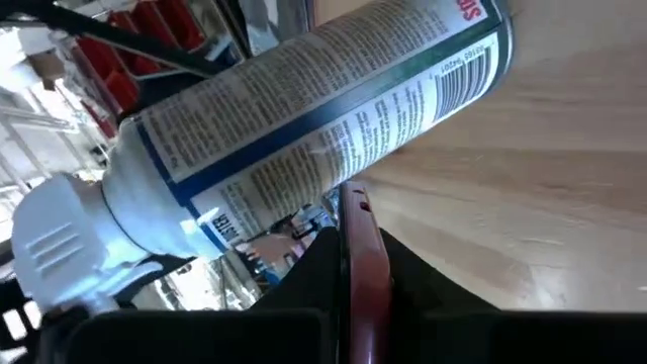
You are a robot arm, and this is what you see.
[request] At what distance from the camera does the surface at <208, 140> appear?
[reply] Around 10.6 centimeters.
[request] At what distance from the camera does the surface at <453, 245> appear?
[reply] Around 28.5 centimeters.
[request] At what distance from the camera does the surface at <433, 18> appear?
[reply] Around 12.2 centimeters.
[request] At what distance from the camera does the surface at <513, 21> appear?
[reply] Around 13.6 centimeters.
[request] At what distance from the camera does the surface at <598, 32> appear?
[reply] Around 11.3 centimeters.
